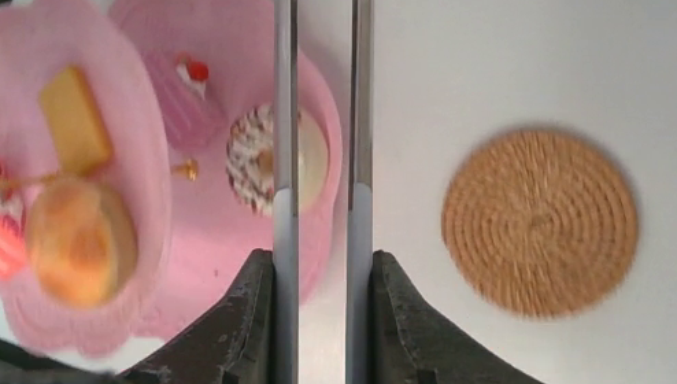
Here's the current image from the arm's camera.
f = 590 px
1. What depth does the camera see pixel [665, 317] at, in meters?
Approximately 0.289 m.
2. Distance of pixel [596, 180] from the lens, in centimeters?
Approximately 29.8 cm.
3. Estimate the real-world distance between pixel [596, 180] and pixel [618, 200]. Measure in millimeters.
Approximately 14 mm.
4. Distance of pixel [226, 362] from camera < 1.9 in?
No.
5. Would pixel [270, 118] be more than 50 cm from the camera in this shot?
No.
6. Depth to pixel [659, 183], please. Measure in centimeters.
Approximately 28.7 cm.
